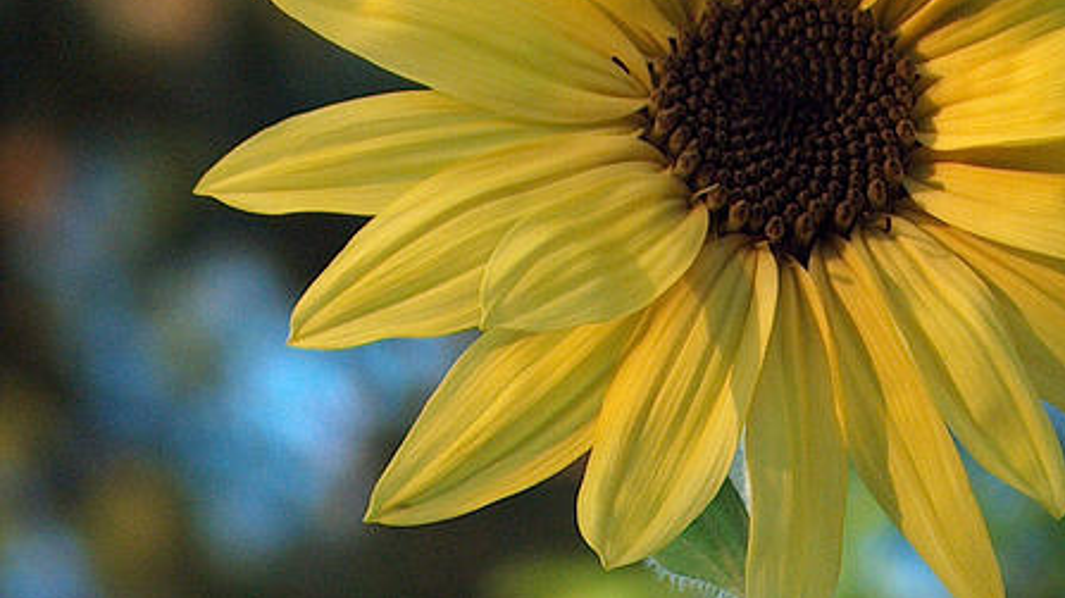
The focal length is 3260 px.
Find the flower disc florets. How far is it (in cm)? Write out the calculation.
Pixel: (787, 115)
Opposite edges: (675, 36), (899, 194)
Size in the image = √((899 - 675)² + (194 - 36)²) = 274 px
Real size ≈ 2.7 cm
Distance from the camera = focal length × real size / size in the image = 3260 × 2.7 / 274 = 32.1 cm
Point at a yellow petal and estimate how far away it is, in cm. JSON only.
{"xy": [794, 480], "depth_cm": 29.9}
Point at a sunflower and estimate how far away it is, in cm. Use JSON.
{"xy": [770, 125], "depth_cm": 31.3}
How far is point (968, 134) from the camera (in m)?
0.317
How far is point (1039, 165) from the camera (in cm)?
31.7
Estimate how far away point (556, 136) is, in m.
0.310
